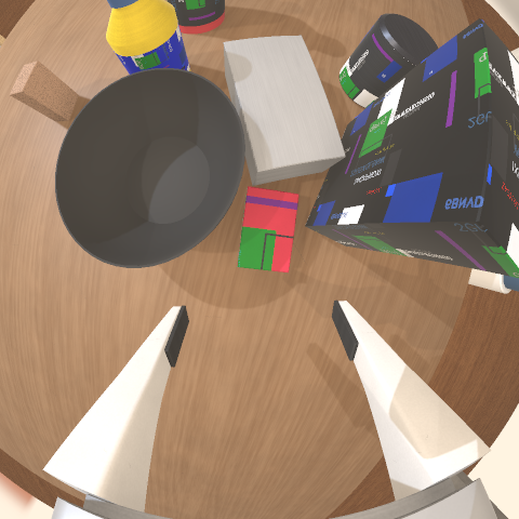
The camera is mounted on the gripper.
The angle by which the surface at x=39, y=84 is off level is 90 degrees.
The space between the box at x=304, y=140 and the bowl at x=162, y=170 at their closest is 8 mm.
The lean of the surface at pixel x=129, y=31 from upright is 31 degrees.
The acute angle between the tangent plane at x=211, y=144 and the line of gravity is 35 degrees.
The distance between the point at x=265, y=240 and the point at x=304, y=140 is 94 mm.
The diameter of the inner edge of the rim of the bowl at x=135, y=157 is 152 mm.
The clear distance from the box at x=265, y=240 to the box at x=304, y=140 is 6 mm.
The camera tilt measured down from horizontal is 82 degrees.
